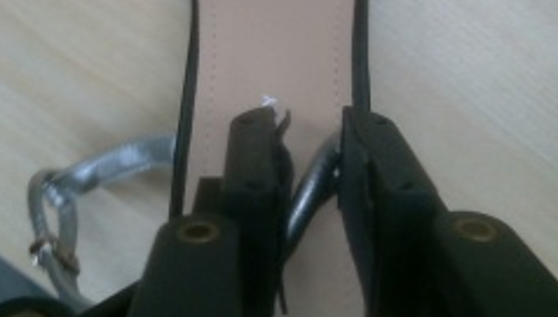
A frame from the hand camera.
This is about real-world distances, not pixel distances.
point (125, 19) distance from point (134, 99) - 3cm
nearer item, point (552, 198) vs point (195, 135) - point (195, 135)
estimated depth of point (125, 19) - 17cm
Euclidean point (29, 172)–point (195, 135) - 7cm
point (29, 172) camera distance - 18cm
